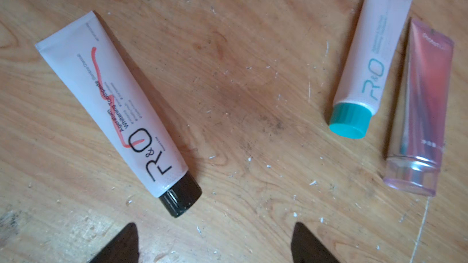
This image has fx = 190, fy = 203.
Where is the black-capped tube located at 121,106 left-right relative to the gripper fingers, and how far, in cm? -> 6.5 centimeters left
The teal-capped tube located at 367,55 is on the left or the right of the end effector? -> Right
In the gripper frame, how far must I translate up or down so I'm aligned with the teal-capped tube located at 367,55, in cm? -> 6.2 centimeters up
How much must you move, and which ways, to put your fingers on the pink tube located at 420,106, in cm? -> 19.6 centimeters right, then 2.1 centimeters up, then 10.5 centimeters forward
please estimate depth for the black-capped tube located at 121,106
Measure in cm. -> 13.7 centimeters
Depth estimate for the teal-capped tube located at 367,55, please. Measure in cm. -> 16.9 centimeters
